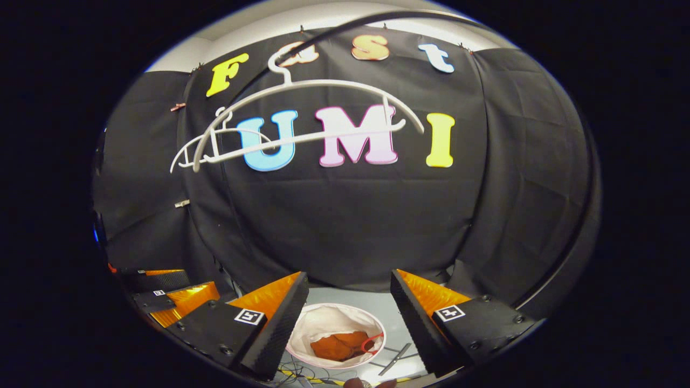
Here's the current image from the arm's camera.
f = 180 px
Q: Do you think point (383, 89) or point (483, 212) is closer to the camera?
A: point (383, 89)
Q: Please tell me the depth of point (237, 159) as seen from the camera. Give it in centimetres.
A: 75.5
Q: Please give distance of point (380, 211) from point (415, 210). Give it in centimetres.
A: 19.0
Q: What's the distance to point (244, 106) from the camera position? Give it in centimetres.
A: 67.2
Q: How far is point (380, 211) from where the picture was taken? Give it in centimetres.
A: 85.6
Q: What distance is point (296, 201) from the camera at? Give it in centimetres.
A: 83.9
